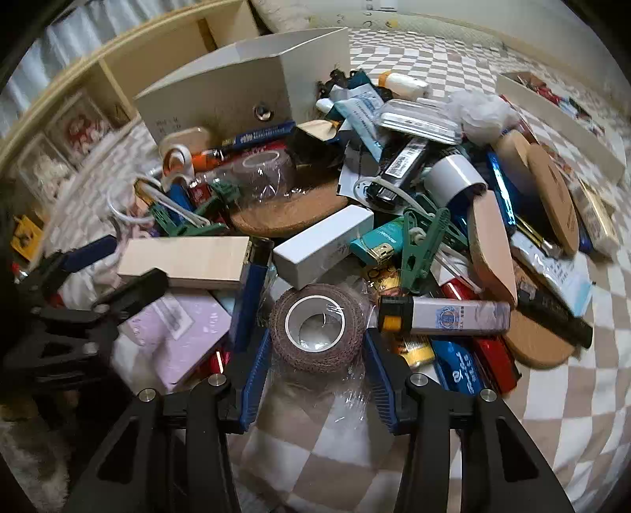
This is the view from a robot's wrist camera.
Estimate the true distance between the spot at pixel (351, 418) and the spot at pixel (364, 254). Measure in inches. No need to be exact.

4 inches

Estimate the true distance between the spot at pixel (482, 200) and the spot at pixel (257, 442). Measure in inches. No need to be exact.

8 inches

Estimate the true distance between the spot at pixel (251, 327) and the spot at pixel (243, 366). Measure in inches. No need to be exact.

1 inch

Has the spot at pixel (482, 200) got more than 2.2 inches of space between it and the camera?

yep

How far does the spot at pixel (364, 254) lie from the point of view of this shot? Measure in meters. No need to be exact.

0.12 meters

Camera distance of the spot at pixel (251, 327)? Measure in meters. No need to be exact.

0.11 meters

